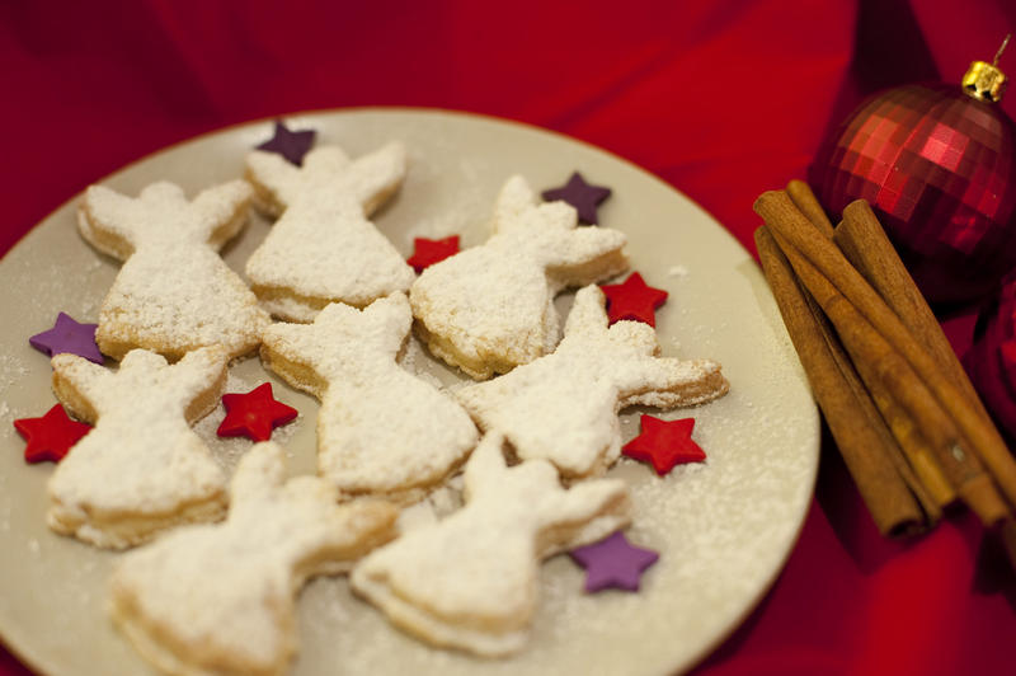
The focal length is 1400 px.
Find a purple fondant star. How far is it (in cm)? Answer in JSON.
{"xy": [614, 563], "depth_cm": 27.7}
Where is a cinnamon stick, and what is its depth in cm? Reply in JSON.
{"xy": [843, 404], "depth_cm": 29.8}
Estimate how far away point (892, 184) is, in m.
0.317
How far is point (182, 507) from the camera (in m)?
0.279
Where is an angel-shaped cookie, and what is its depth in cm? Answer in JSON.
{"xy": [487, 553], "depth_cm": 26.8}
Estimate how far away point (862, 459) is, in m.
0.289
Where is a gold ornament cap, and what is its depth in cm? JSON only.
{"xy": [986, 79], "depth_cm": 31.7}
